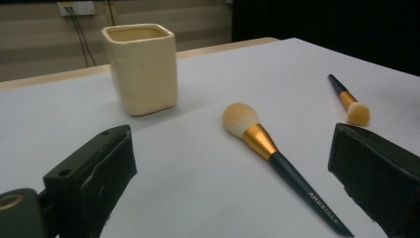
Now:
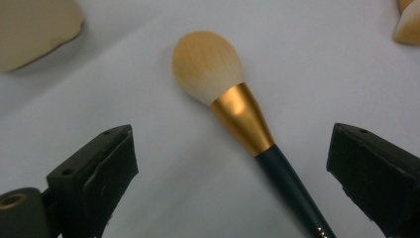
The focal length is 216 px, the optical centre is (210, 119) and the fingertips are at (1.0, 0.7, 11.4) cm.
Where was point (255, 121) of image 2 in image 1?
[266, 140]
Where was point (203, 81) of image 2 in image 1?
[239, 120]
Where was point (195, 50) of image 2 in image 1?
[236, 107]
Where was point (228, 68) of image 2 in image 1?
[252, 116]
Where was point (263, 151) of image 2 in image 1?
[272, 153]
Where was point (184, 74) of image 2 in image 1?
[229, 118]
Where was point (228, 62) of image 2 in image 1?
[252, 114]
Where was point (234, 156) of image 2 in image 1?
[253, 162]
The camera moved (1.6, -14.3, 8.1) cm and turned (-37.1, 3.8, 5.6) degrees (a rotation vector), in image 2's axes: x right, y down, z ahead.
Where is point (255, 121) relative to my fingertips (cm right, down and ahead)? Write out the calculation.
Same point in image 1: (266, 140)
Lens distortion: small
Corrected for the turn = (266, 140) rotated by (37.1, -3.8, -5.6) degrees = (253, -19)
Shift in y = -19 - 121 = -140 px
Pixels from centre = -19 - 119 = -138 px
Depth = (focal length × move down - pixels from centre × move ahead) / shift = (216 × (-14.3) - (-138) × 8.1) / (-140) = (-3088.8 - (-1117.8)) / (-140) = -1971 / (-140) = 14.1 cm
Right of the camera = (x - centre x) × depth / focal length = (255 - 210) × 14.1 / 216 = 2.9 cm
Down from the camera = (y - centre y) × depth / focal length = (121 - 119) × 14.1 / 216 = 0.1 cm
Offset = (right, down, depth) - fingertips = (2.9, 0.1, 14.1) - (1.0, 0.7, 11.4) = (1.9, -0.6, 2.7) cm
Between the fingers? no
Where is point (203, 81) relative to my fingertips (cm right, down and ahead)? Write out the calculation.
Same point in image 1: (239, 120)
Lens distortion: small
Corrected for the turn = (239, 120) rotated by (37.1, -3.8, -5.6) degrees = (221, -45)
Shift in y = -45 - 81 = -126 px
Pixels from centre = -45 - 119 = -164 px
Depth = (focal length × move down - pixels from centre × move ahead) / shift = (216 × (-14.3) - (-164) × 8.1) / (-126) = (-3088.8 - (-1328.4)) / (-126) = -1760.4 / (-126) = 14.0 cm
Right of the camera = (x - centre x) × depth / focal length = (203 - 210) × 14.0 / 216 = -0.5 cm
Down from the camera = (y - centre y) × depth / focal length = (81 - 119) × 14.0 / 216 = -2.5 cm
Offset = (right, down, depth) - fingertips = (-0.5, -2.5, 14.0) - (1.0, 0.7, 11.4) = (-1.5, -3.2, 2.6) cm
Between the fingers? no
